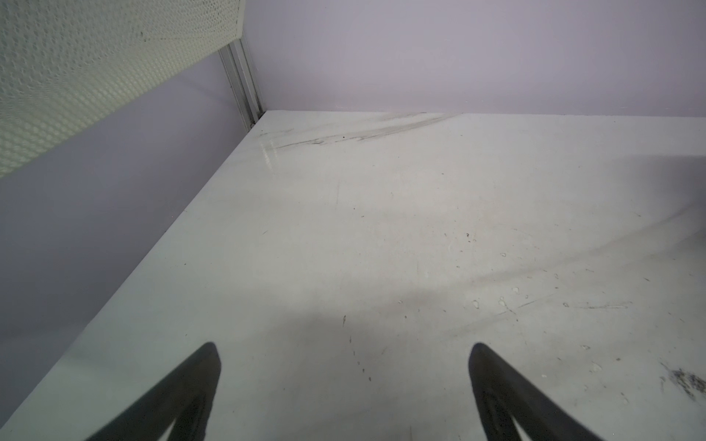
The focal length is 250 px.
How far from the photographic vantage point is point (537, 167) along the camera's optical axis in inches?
10.66

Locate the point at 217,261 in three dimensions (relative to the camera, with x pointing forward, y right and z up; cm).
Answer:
(22.6, -11.8, -3.8)

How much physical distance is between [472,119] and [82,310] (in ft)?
1.540

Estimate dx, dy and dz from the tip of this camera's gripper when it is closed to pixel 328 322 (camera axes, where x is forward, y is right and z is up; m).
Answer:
(0.085, -0.014, -0.021)

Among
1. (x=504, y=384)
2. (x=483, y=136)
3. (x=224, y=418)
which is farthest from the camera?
(x=483, y=136)

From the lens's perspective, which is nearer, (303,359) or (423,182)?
(303,359)

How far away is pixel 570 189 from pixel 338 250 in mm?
235

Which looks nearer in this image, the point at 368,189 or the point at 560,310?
the point at 560,310

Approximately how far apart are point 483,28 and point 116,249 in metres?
0.465

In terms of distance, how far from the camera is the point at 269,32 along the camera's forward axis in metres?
0.361

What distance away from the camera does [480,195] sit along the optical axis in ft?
0.821

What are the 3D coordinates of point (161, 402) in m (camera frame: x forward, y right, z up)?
(0.067, -0.050, -0.047)

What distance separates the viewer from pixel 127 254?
23.8cm

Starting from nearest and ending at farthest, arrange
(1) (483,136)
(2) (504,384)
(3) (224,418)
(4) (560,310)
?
(2) (504,384) → (3) (224,418) → (4) (560,310) → (1) (483,136)

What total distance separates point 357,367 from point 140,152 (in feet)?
0.920

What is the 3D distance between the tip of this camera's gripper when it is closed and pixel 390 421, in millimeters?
78

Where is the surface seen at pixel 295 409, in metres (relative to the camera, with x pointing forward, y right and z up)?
(0.148, -0.031, -0.108)

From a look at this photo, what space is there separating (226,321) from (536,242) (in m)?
0.258

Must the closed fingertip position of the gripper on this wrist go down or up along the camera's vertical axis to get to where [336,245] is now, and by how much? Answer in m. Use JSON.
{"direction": "up", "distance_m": 0.026}

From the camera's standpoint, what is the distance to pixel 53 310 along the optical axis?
0.191m

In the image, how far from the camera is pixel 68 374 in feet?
0.569

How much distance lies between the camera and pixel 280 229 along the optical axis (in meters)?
0.245

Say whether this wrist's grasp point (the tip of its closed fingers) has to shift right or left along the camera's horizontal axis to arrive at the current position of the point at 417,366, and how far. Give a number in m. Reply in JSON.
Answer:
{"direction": "right", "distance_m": 0.044}

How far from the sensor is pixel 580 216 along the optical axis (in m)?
0.222

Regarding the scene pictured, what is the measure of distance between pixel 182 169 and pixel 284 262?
0.185 m

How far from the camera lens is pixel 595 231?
0.210 metres

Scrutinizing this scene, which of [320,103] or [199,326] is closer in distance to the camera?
[199,326]
